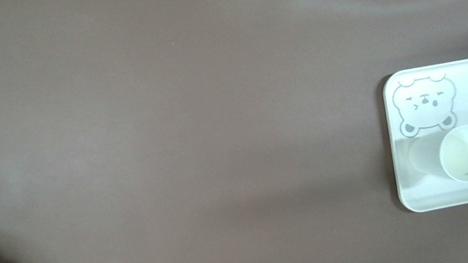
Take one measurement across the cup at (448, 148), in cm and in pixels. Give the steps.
Actual span ≈ 6.2 cm
Endpoints: (448, 131), (448, 177)
Apparent span = 177 − 131 = 46 px
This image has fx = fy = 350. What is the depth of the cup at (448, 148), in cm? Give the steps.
Depth = focal length × actual span ÷ apparent span = 350 × 6.2 ÷ 46 = 47.2 cm
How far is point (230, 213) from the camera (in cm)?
54.0
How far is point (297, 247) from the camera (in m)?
0.548
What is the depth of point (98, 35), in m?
0.519
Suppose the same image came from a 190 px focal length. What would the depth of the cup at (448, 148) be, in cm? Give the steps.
Depth = focal length × actual span ÷ apparent span = 190 × 6.2 ÷ 46 = 25.6 cm
